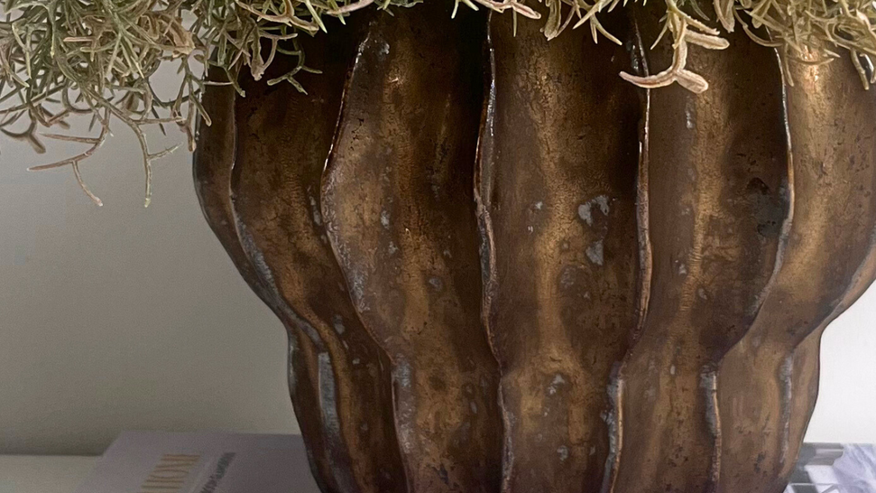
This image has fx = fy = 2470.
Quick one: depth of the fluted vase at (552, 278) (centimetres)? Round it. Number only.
57
